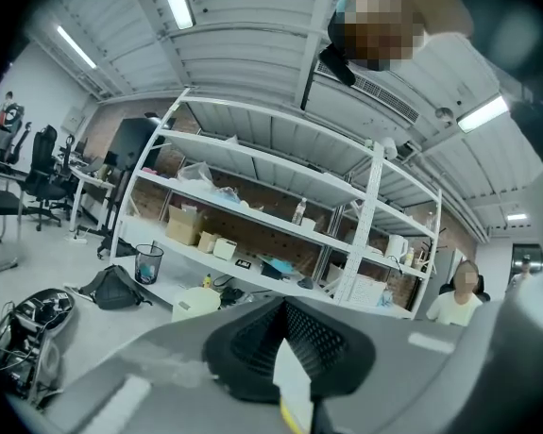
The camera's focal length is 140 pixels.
Measured from the camera, the point at column 199, row 240 is 1.08m away.
In terms of distance to the camera, between the point at column 406, row 262 and the point at column 287, row 99 the larger belongs to the point at column 287, row 99.
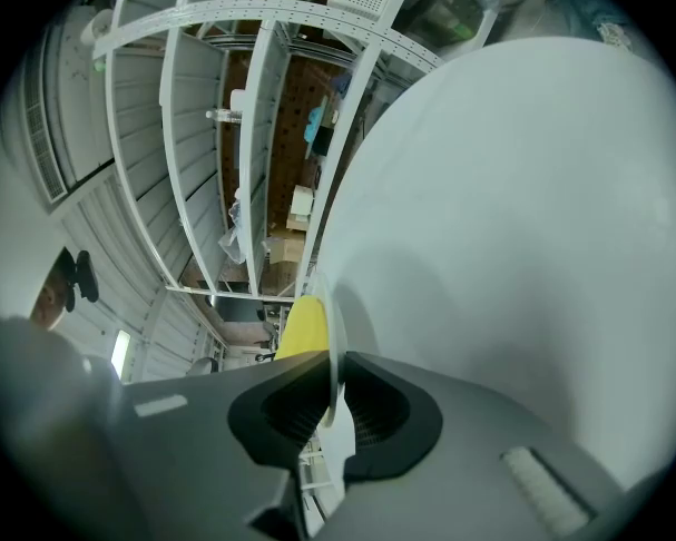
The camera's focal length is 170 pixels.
Measured from the camera, the point at column 420, row 277 is 0.09m away.
In terms of distance to the camera, between the point at column 408, row 345 and the point at column 219, row 322 the larger belongs to the point at column 219, row 322.
